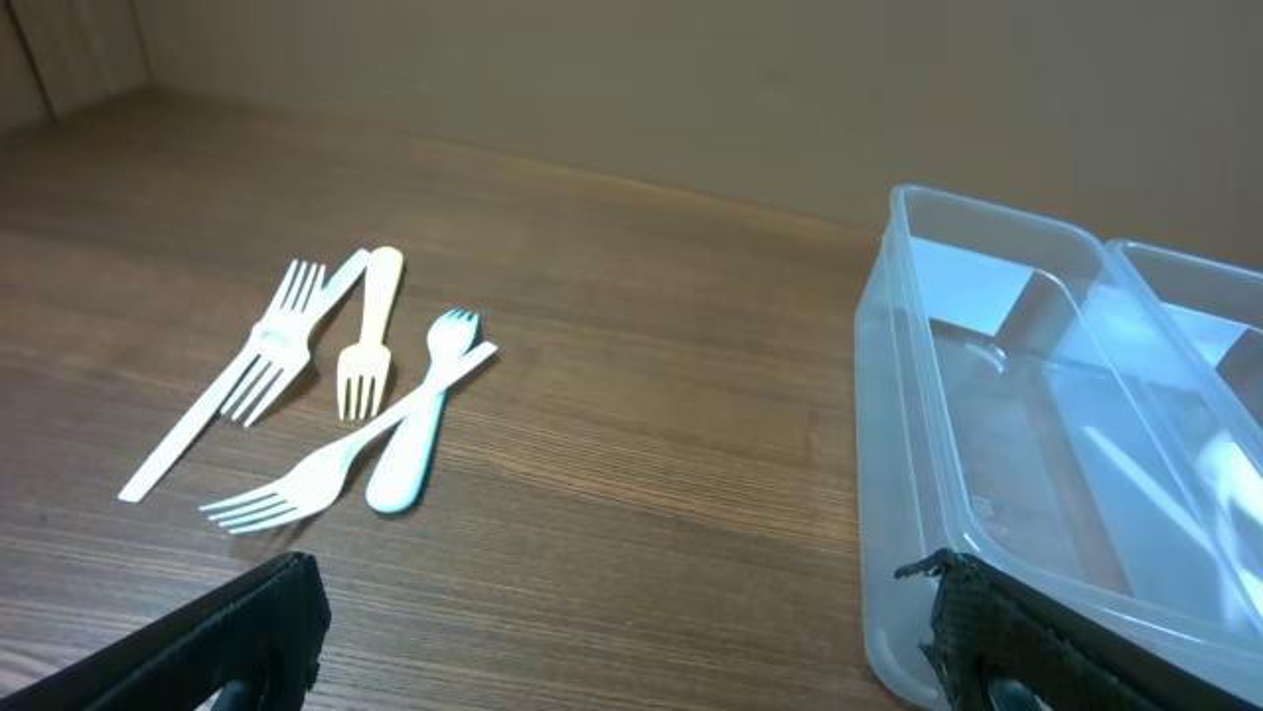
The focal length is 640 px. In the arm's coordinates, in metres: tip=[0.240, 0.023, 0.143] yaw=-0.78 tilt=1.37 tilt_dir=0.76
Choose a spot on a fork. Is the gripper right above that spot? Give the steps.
Fork: pixel (300, 494)
Going straight down, the gripper lands: below the picture
Offset right in the picture ≈ -0.121 m
Offset up in the picture ≈ 0.128 m
Picture right, in the arm's axes = (cos(yaw), sin(yaw)) = (cos(-0.78), sin(-0.78)) = (0.711, -0.703)
Picture up, in the arm's axes = (-sin(yaw), cos(yaw)) = (0.703, 0.711)
Move = offset right * picture right + offset up * picture up = -0.121 * (0.711, -0.703) + 0.128 * (0.703, 0.711) = (0.004, 0.176) m
Goal = tip + move = (0.240, 0.023) + (0.004, 0.176) = (0.244, 0.199) m
Distance to move = sqrt(0.004^2 + 0.176^2) = 0.176 m
Lined up (within 0.02 m)? 0.176 >= 0.02, so no
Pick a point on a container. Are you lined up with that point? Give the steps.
Container: pixel (1029, 378)
Going straight down, the gripper lands: below the picture
Offset right in the picture ≈ 0.302 m
Offset up in the picture ≈ 0.283 m
Picture right, in the arm's axes = (cos(yaw), sin(yaw)) = (cos(-0.78), sin(-0.78)) = (0.711, -0.703)
Picture up, in the arm's axes = (-sin(yaw), cos(yaw)) = (0.703, 0.711)
Move = offset right * picture right + offset up * picture up = 0.302 * (0.711, -0.703) + 0.283 * (0.703, 0.711) = (0.414, -0.011) m
Goal = tip + move = (0.240, 0.023) + (0.414, -0.011) = (0.654, 0.012) m
Distance to move = sqrt(0.414^2 + (-0.011)^2) = 0.414 m
Lined up (within 0.02 m)? 0.414 >= 0.02, so no
